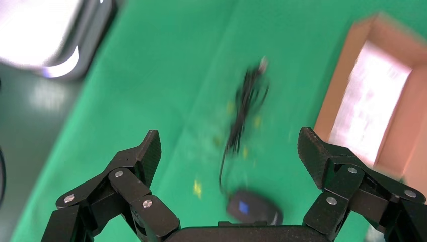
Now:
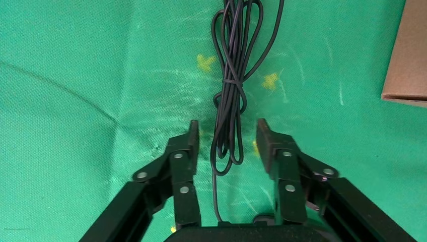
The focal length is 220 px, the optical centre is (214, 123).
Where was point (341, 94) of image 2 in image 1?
[291, 133]
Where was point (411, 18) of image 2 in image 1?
[326, 104]
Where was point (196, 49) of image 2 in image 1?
[227, 99]
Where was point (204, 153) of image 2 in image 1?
[221, 148]
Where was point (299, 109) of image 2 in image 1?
[270, 136]
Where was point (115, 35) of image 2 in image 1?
[195, 86]
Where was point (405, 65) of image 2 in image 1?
[321, 125]
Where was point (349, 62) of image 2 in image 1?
[297, 118]
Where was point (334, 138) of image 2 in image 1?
[285, 155]
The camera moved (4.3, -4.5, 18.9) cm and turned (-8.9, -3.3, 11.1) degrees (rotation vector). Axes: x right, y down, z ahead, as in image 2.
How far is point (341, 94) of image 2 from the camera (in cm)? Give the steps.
In image 1: (291, 133)
Lens distortion: small
With the camera's turn undone = (291, 133) rotated by (8.9, 3.3, -11.1) degrees = (304, 82)
Parallax in x = 304 − 341 = -37 px
Pixels from centre = 304 − 214 = 90 px
Depth = (focal length × move right − pixels from centre × move ahead) / parallax = (220 × 4.3 − 90 × 18.9) / (-37) = (946 − 1701) / (-37) = -755 / (-37) = 20.4 cm
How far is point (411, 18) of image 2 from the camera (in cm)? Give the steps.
In image 1: (326, 104)
Lens distortion: small
With the camera's turn undone = (326, 104) rotated by (8.9, 3.3, -11.1) degrees = (337, 44)
Parallax in x = 337 − 411 = -74 px
Pixels from centre = 337 − 214 = 123 px
Depth = (focal length × move right − pixels from centre × move ahead) / parallax = (220 × 4.3 − 123 × 18.9) / (-74) = (946 − 2324.7) / (-74) = -1378.7 / (-74) = 18.6 cm
